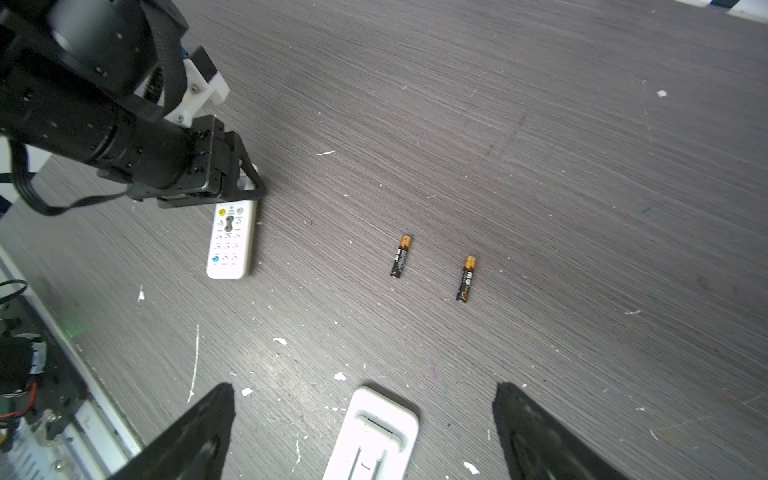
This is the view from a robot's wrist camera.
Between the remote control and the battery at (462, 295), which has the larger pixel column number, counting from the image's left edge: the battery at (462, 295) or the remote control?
the battery
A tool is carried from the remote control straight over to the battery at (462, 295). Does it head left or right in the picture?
right
